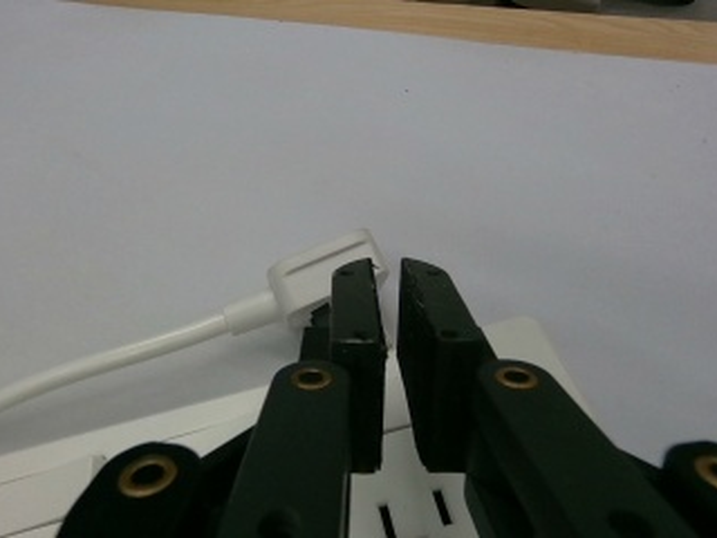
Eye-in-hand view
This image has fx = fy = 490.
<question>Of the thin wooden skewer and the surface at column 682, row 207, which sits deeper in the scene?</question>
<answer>no thin wooden skewer in this image</answer>
